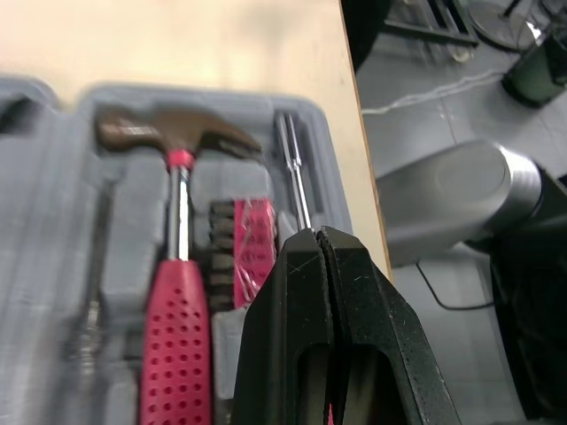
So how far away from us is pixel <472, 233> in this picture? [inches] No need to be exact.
12 in
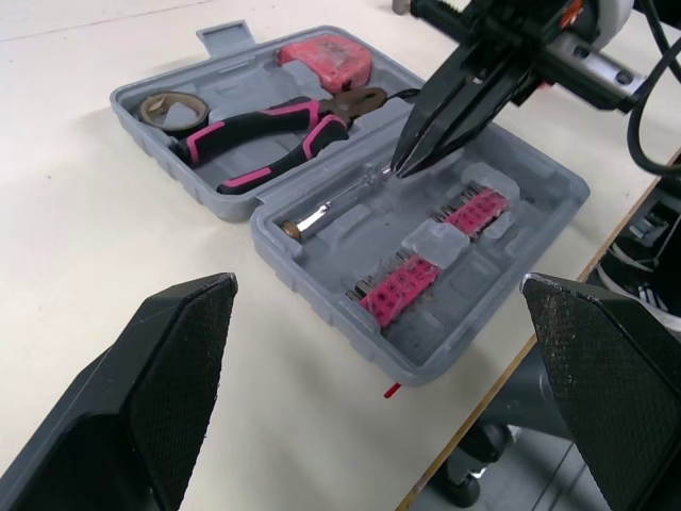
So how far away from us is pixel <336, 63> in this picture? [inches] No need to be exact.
12 in
